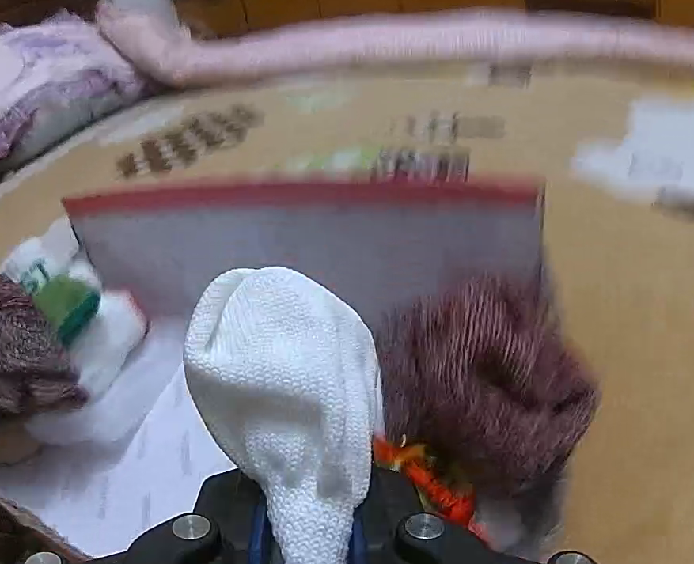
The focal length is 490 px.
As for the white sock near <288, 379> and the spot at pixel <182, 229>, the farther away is the spot at pixel <182, 229>.
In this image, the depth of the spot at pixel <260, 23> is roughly 209.8 cm.
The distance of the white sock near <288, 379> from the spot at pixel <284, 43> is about 111.4 cm.
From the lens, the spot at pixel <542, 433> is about 11.9 cm away.
